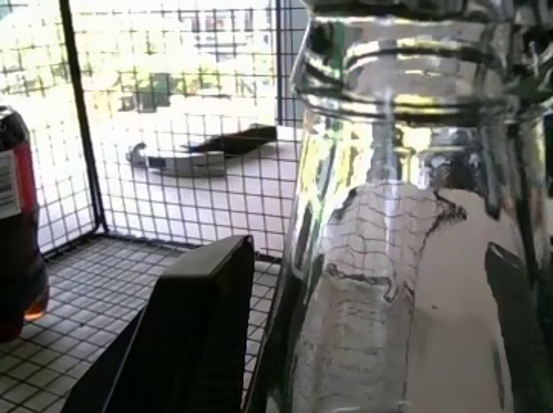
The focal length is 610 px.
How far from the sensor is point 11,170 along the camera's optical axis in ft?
0.95

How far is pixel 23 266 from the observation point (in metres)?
0.31

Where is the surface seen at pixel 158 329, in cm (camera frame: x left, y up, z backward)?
(1.4, -1.4, -7.2)

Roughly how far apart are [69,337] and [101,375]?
0.885 ft

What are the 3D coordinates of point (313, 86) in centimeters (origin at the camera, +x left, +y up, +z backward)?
(-0.5, 1.5, -7.5)

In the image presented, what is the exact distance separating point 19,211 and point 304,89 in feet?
0.84

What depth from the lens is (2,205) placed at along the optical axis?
11.42 inches

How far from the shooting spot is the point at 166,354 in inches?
2.69

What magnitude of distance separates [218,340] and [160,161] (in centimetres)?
54.5

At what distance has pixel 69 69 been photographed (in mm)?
432

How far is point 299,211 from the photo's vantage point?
76 millimetres

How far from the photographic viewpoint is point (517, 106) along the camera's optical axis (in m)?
0.07

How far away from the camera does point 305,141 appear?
78mm

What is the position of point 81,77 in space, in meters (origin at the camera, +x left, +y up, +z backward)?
(0.136, 0.091, -0.439)

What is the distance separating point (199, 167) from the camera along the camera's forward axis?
59.8 centimetres

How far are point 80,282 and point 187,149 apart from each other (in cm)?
25.9
